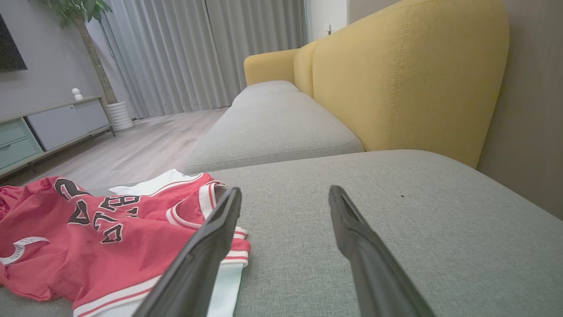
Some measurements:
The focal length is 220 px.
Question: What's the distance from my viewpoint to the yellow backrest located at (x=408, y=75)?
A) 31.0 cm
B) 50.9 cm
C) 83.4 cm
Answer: B) 50.9 cm

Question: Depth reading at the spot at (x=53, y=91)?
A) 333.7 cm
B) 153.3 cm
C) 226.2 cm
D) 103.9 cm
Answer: C) 226.2 cm

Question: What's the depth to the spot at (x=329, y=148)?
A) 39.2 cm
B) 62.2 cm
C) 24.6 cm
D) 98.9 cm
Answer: B) 62.2 cm

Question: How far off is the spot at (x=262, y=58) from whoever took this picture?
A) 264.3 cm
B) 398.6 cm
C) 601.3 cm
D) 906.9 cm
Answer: A) 264.3 cm

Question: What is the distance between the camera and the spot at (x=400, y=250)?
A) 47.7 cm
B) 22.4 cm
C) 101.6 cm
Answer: B) 22.4 cm

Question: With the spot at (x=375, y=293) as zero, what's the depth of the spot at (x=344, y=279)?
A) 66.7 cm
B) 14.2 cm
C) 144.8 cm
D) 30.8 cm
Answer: B) 14.2 cm

